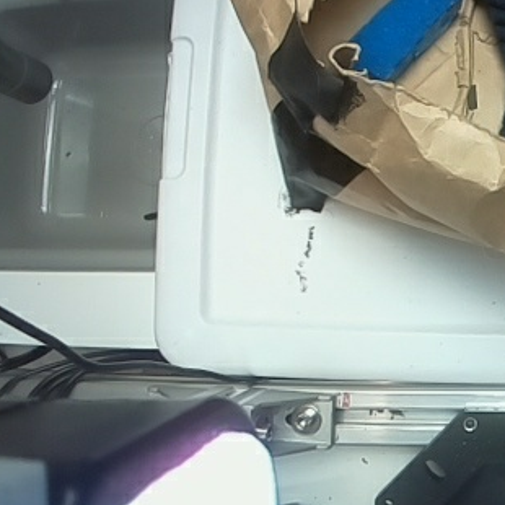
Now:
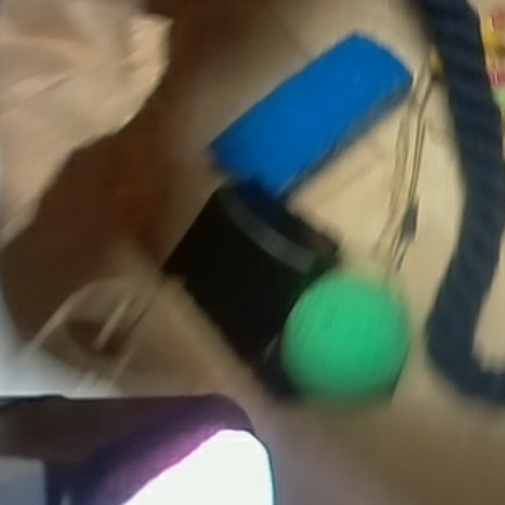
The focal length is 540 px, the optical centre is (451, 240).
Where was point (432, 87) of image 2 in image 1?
[475, 6]
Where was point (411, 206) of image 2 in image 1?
[472, 84]
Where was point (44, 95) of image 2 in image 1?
out of view
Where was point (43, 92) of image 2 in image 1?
out of view
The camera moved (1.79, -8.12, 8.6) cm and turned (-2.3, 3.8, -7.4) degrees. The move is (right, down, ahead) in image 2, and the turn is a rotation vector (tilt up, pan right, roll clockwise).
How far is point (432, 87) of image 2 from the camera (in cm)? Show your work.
Match in image 1: (475, 6)
Lens distortion: small
Corrected for the turn = (475, 6) rotated by (2.3, -3.8, 7.4) degrees = (471, -17)
Shift in y = -17 - 87 = -104 px
Pixels from centre = -17 - 240 = -257 px
Depth = (focal length * move down - pixels from centre * move ahead) / shift = (540 * (-8.12) - (-257) * 8.6) / (-104) = (-4384.8 - (-2210.2)) / (-104) = -2174.6 / (-104) = 20.9 cm
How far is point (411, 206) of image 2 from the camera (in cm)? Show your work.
Match in image 1: (472, 84)
Lens distortion: small
Corrected for the turn = (472, 84) rotated by (2.3, -3.8, 7.4) degrees = (458, 62)
Shift in y = 62 - 206 = -144 px
Pixels from centre = 62 - 240 = -178 px
Depth = (focal length * move down - pixels from centre * move ahead) / shift = (540 * (-8.12) - (-178) * 8.6) / (-144) = (-4384.8 - (-1530.8)) / (-144) = -2854 / (-144) = 19.8 cm
